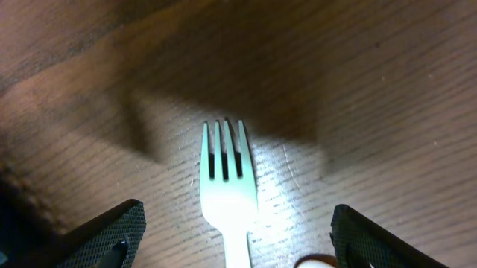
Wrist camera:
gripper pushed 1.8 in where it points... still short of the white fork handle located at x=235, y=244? No.
